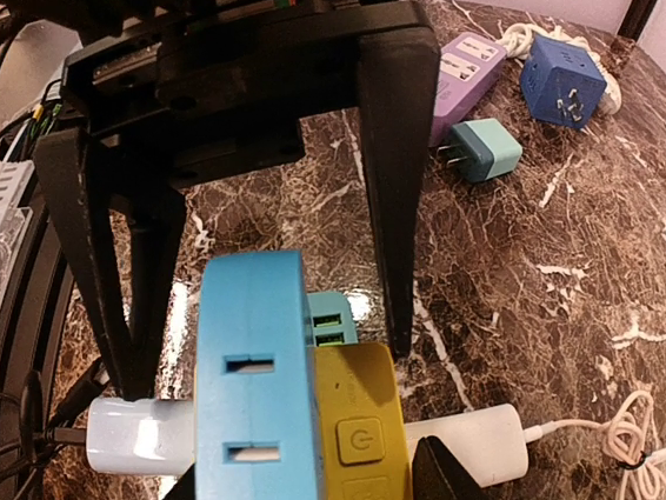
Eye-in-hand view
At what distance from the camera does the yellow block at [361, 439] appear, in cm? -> I'd say 10 centimeters.
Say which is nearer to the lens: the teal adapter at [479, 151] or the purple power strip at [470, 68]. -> Closer: the teal adapter
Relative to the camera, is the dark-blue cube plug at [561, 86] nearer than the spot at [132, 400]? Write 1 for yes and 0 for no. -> 0
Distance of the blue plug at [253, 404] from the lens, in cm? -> Its depth is about 6 centimeters.
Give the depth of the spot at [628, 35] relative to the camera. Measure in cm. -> 51 centimeters or so.
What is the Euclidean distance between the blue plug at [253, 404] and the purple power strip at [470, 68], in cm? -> It comes to 33 centimeters.
